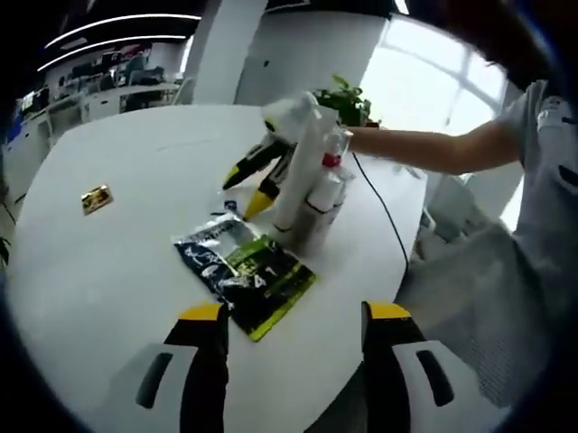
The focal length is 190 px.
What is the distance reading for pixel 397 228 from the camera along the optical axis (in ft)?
1.378

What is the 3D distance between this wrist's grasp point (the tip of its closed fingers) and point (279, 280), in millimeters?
100

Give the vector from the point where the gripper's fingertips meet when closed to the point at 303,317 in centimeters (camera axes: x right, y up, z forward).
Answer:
(1.5, -6.3, 7.1)

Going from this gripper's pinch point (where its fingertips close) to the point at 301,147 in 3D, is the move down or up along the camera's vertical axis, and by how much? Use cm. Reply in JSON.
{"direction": "up", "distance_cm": 11.9}

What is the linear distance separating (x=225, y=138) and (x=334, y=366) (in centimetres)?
59.6

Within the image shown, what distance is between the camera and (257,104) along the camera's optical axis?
115.08 inches

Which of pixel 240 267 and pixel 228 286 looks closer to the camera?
pixel 228 286

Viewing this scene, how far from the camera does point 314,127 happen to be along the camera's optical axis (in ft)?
0.548

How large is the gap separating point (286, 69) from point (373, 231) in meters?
3.099

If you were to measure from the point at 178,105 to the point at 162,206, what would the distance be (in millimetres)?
867

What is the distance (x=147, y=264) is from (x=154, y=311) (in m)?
0.061

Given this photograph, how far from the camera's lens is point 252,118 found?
814mm

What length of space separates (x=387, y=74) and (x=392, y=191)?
2.125 m

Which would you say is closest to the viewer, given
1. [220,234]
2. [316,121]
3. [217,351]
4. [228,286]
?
[217,351]

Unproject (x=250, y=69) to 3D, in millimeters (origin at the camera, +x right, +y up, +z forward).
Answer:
(-781, 2724, 2696)

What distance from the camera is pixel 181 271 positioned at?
18.8 centimetres

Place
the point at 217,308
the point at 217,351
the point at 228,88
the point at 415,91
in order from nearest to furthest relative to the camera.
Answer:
the point at 217,351, the point at 217,308, the point at 415,91, the point at 228,88

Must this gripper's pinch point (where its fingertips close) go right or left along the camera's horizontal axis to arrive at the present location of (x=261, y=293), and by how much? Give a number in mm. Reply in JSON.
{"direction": "left", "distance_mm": 33}

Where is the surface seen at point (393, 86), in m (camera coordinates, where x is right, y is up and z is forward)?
(1.221, 1.588, 1.687)

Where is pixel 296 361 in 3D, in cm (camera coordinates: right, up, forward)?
(0.4, -14.5, 15.2)

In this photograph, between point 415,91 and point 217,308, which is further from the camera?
point 415,91

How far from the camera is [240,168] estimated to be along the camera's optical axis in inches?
12.37

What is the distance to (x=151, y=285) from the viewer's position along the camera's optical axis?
15.8 cm

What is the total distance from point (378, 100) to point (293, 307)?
2.515m

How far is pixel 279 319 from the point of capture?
18.4 centimetres

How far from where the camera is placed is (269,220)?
0.994 ft

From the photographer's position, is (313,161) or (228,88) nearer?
(313,161)
